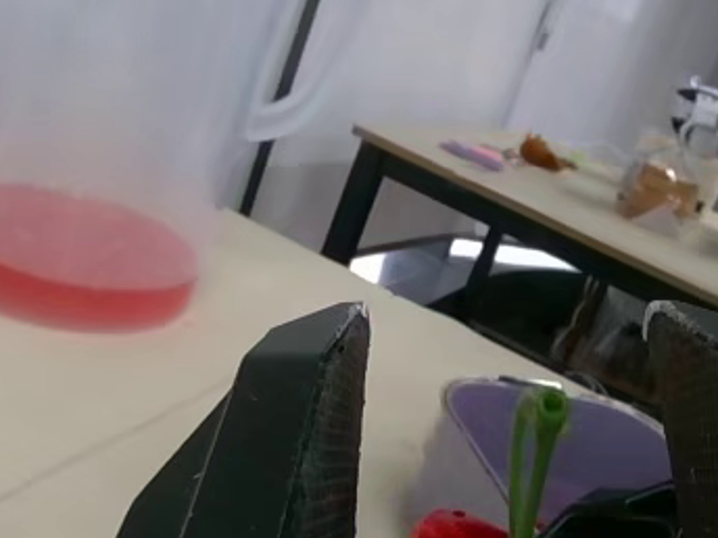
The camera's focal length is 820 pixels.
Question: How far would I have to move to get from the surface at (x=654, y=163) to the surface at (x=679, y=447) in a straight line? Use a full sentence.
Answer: From the surface at (x=654, y=163) to the surface at (x=679, y=447) it is 153.3 cm.

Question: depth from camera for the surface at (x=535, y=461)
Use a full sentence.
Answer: The surface at (x=535, y=461) has a depth from the camera of 8.1 cm.

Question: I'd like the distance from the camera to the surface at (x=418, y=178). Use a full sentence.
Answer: Looking through the camera, the surface at (x=418, y=178) is about 139.5 cm away.

